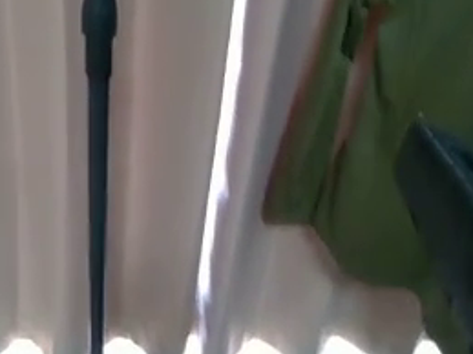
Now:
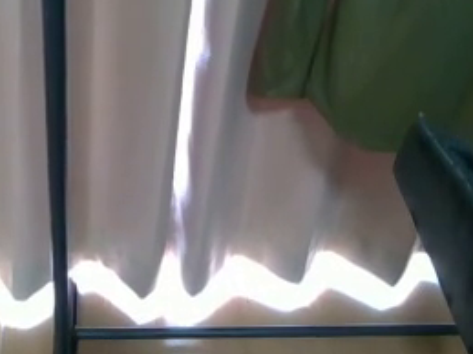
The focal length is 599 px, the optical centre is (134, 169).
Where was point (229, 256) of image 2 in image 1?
[246, 340]
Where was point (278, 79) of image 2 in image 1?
[289, 207]
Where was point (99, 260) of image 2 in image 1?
[130, 338]
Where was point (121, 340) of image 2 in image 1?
out of view
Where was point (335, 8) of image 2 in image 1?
[338, 160]
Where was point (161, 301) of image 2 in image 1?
out of view
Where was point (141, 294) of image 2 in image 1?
out of view
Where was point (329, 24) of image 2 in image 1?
[334, 172]
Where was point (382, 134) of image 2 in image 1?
[377, 270]
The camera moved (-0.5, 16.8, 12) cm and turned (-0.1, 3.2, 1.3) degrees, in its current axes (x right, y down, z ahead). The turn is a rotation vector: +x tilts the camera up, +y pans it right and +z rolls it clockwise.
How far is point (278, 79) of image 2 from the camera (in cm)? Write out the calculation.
In image 1: (289, 207)
Lens distortion: small
With the camera's turn undone = (289, 207) rotated by (0.1, -3.2, -1.3) degrees = (255, 202)
Parallax in y = 202 - 79 = 123 px
Pixels from centre = 202 - 169 = 33 px
Depth = (focal length * move down - pixels from centre * move ahead) / parallax = (599 * 16.8 - 33 * 12) / 123 = (10063.2 - 396) / 123 = 9667.2 / 123 = 78.6 cm
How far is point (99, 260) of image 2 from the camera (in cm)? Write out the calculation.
In image 1: (130, 338)
Lens distortion: small
With the camera's turn undone = (130, 338) rotated by (0.1, -3.2, -1.3) degrees = (100, 338)
Parallax in y = 338 - 260 = 78 px
Pixels from centre = 338 - 169 = 169 px
Depth = (focal length * move down - pixels from centre * move ahead) / parallax = (599 * 16.8 - 169 * 12) / 78 = (10063.2 - 2028) / 78 = 8035.2 / 78 = 103.0 cm
